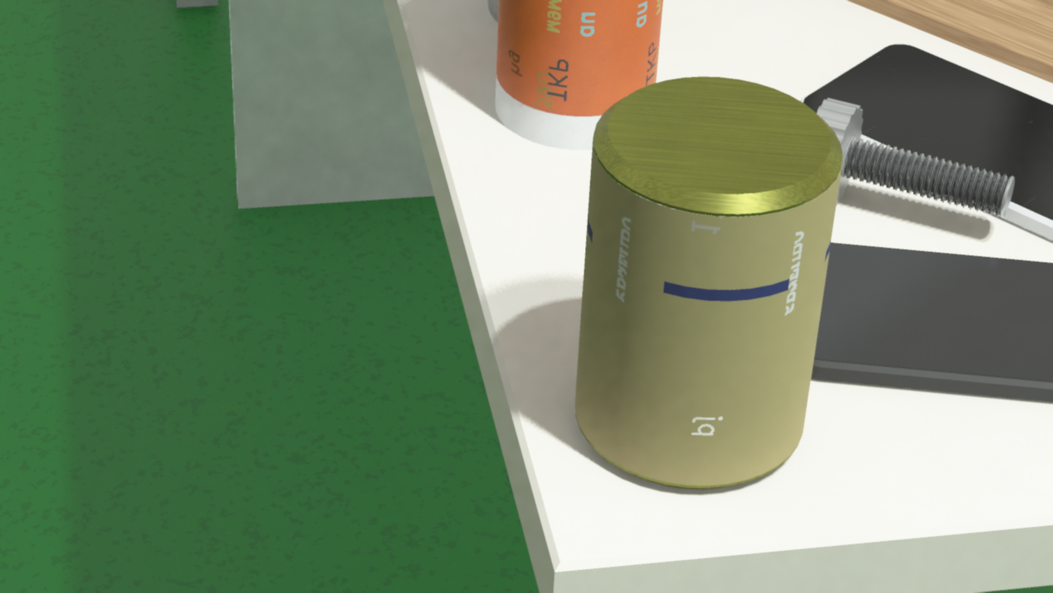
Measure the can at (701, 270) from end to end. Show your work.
Actual size ≈ 12.7 cm
Opposite edges: (675, 487), (726, 77)
Size in pixels = √((726 − 675)² + (487 − 77)²) = 413 px
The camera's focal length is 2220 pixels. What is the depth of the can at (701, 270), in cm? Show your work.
Depth = focal length × actual size / size in pixels = 2220 × 12.7 / 413 = 68.3 cm
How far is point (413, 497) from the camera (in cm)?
204.2
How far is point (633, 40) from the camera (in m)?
0.832
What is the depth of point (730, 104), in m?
0.670
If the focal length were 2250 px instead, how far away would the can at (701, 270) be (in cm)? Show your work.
Depth = focal length × actual size / size in pixels = 2250 × 12.7 / 413 = 69.2 cm
